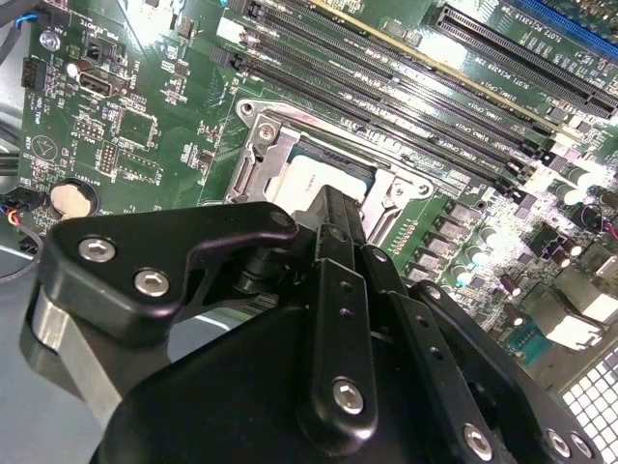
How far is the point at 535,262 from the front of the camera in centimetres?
21.2

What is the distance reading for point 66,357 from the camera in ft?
0.23

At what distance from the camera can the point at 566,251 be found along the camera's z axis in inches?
7.80

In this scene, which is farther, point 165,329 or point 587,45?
point 587,45

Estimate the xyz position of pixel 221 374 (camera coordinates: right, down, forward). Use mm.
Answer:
(-15, 25, 65)

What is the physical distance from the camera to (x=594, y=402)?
19.1 centimetres

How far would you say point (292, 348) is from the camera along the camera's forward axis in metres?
0.08

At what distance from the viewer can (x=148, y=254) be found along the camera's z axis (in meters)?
0.08

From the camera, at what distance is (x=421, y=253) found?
0.21 meters

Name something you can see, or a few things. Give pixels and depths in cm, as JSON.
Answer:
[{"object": "cpu", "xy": [311, 183], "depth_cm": 18.5}]

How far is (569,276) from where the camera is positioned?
0.21 metres

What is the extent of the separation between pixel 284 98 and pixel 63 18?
0.325 feet

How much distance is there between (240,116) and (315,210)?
61 mm

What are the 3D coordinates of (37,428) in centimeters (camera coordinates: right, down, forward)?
(-10.3, 7.6, 14.4)

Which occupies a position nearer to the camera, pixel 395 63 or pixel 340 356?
pixel 340 356

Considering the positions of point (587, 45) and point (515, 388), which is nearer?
point (515, 388)

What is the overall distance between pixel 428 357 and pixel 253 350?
0.04 m

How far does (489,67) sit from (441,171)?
0.05 metres
